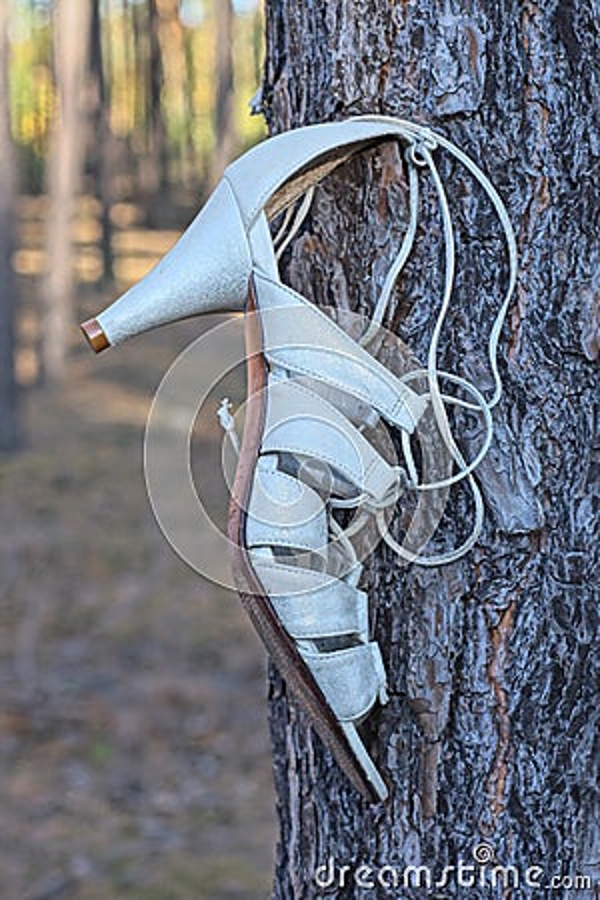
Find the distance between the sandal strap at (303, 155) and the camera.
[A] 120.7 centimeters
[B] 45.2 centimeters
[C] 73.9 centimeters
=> C
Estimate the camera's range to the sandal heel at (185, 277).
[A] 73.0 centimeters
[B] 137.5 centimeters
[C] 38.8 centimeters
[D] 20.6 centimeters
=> A
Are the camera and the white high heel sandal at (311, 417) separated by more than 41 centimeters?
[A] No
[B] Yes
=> B
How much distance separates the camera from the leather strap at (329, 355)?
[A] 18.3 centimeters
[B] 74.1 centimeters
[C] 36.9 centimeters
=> B
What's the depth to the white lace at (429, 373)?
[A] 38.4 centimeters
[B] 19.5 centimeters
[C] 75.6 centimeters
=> C
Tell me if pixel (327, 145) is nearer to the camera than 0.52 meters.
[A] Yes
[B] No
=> B
